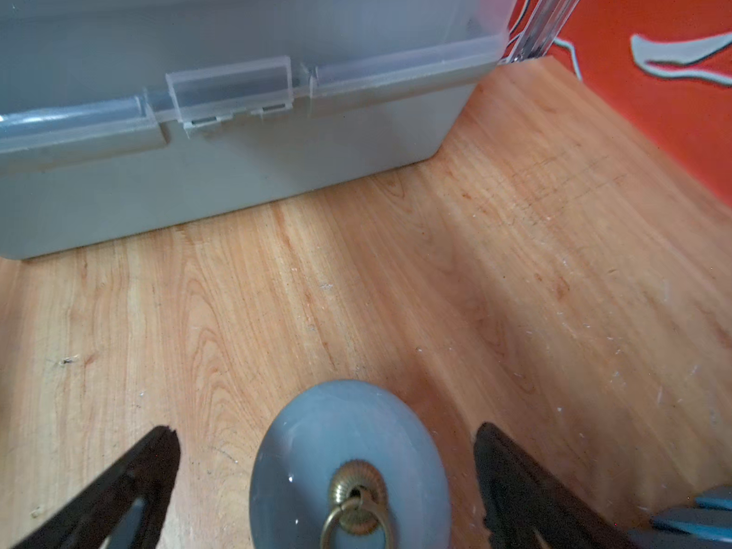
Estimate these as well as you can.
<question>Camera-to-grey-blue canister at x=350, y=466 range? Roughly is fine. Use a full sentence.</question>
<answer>Seen from the camera, the grey-blue canister at x=350, y=466 lies at a depth of 111 millimetres.</answer>
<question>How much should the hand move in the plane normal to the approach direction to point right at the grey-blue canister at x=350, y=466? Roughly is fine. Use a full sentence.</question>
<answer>Getting the TCP in line with the grey-blue canister at x=350, y=466 takes 9 millimetres right and 22 millimetres down.</answer>
